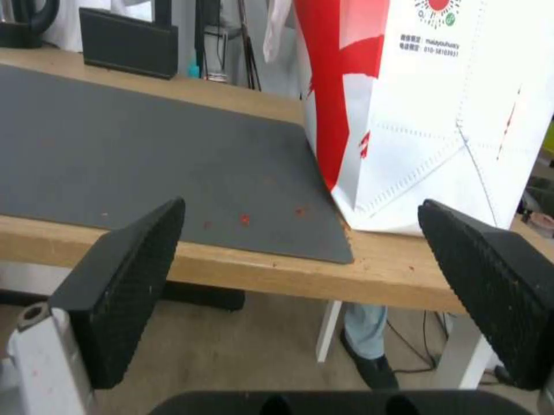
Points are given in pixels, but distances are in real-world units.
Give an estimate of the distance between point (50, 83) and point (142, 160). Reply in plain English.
The actual distance between point (50, 83) and point (142, 160) is close to 327 millimetres.
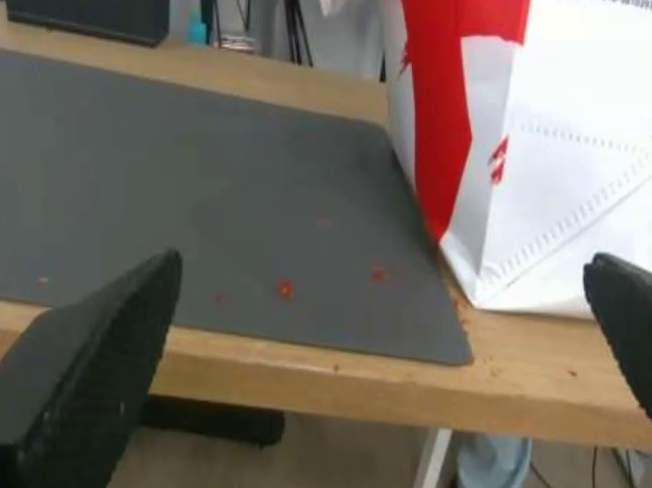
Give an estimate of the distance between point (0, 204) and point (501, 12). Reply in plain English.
The actual distance between point (0, 204) and point (501, 12) is close to 318 millimetres.
